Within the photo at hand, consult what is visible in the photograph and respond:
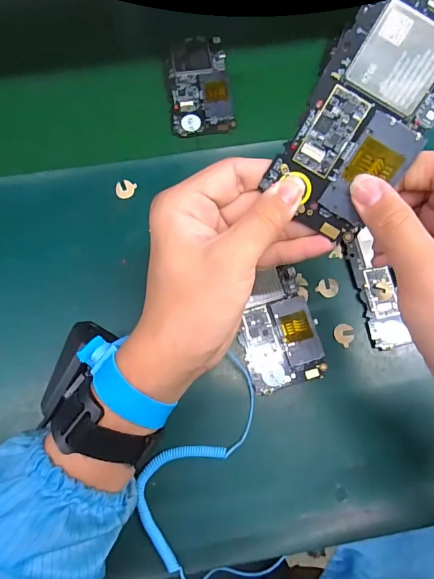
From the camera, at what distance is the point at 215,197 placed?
0.231 meters

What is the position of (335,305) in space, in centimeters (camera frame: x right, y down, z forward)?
(10.8, 1.4, 35.3)

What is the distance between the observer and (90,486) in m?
0.234

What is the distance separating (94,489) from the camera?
0.774 ft

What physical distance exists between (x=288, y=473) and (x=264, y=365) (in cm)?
8.7

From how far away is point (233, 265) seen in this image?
0.671ft

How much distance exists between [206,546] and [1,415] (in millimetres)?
197

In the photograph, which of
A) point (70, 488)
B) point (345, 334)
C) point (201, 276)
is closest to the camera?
point (201, 276)

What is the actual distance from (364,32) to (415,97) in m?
0.042

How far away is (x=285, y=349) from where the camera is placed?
13.22 inches

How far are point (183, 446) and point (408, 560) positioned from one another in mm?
346

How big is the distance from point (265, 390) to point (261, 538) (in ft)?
0.363

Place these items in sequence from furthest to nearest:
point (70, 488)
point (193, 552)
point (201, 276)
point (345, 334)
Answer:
1. point (345, 334)
2. point (193, 552)
3. point (70, 488)
4. point (201, 276)

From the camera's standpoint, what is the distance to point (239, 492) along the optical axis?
0.310 m

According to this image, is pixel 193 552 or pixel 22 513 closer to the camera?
pixel 22 513

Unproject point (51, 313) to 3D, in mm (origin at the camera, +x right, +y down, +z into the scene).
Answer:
(-149, 21, 351)

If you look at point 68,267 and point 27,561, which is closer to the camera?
point 27,561

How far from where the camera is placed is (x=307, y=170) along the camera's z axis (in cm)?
22.7

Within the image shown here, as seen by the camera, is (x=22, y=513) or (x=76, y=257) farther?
(x=76, y=257)

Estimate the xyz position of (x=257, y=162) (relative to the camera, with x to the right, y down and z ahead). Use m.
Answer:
(0.024, -0.077, 0.233)

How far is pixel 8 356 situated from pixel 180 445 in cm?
17.0

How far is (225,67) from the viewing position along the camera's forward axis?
420 millimetres

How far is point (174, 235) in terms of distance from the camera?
217 millimetres
